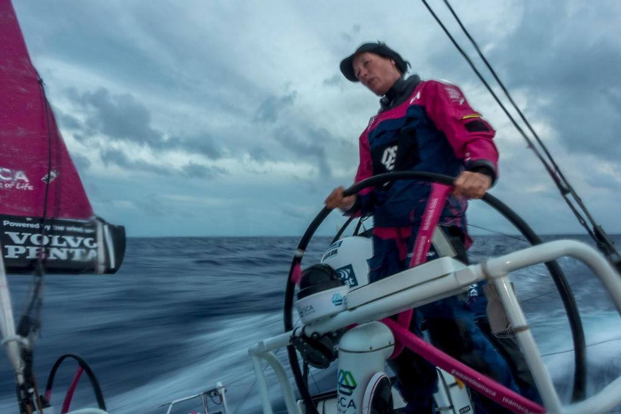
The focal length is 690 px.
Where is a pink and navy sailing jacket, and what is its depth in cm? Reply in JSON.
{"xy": [421, 147], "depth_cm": 278.4}
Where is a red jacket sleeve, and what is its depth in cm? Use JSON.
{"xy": [461, 125], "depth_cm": 255.5}
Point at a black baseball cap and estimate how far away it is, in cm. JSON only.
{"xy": [377, 51], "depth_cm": 295.0}
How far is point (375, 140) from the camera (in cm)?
298.7
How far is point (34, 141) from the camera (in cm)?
289.2
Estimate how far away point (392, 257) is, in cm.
281.7
